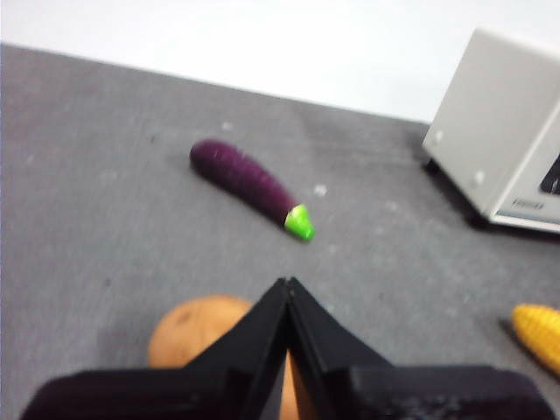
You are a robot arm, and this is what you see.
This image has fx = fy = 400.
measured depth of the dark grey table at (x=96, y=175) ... 15.3 inches
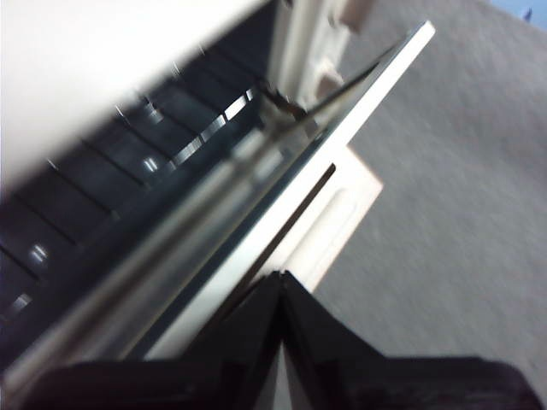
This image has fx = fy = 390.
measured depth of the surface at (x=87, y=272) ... 8.4 inches
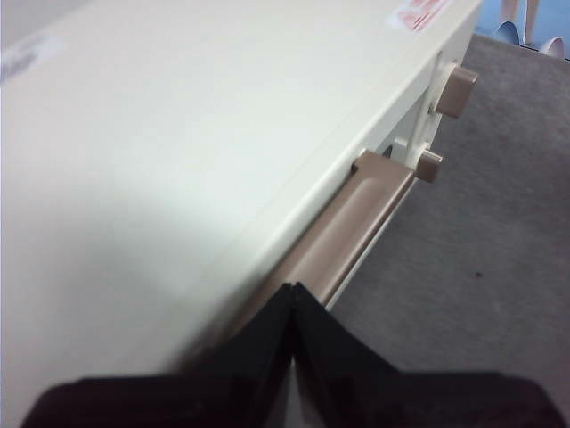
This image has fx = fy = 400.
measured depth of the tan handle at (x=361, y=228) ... 7.0 inches
